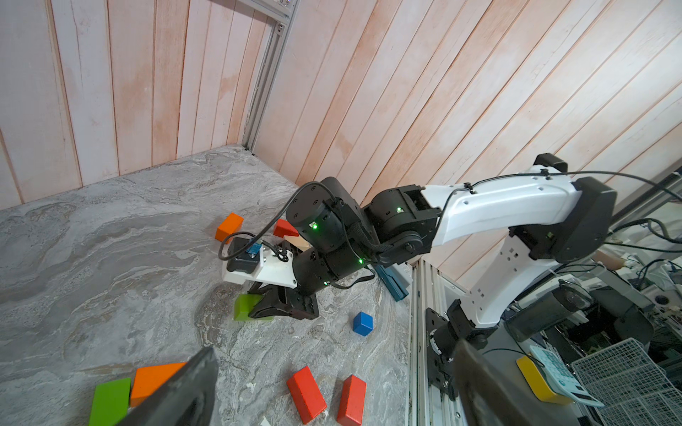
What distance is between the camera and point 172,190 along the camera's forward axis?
1.712 feet

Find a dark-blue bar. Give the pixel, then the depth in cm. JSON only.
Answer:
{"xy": [391, 282], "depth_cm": 64.1}

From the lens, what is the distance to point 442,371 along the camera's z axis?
1.718 feet

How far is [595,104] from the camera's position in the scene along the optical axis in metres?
0.566

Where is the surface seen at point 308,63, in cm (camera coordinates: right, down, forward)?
(-7.6, -42.4, 69.8)

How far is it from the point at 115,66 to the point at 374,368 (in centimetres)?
66.6

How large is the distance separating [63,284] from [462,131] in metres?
0.856

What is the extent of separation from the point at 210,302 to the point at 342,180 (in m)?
0.545

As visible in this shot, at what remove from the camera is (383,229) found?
297 mm

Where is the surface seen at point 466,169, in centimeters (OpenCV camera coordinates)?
(38.9, -13.1, 70.1)

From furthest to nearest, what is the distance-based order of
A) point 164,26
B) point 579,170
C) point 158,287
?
point 579,170, point 164,26, point 158,287

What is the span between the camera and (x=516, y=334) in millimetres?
794

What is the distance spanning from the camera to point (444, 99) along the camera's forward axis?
64.5cm

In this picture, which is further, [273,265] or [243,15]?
[243,15]

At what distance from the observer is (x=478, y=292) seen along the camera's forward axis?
48.9 centimetres

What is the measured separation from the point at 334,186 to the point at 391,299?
0.443 metres

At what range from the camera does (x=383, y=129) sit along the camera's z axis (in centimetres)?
71.8

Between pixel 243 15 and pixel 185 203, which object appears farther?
pixel 243 15
